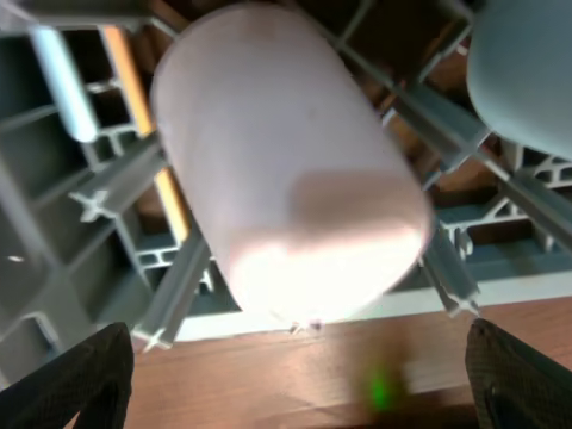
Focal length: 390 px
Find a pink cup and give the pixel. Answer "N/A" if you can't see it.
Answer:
281,179
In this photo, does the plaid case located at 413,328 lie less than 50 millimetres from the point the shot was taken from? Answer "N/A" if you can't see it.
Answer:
N/A
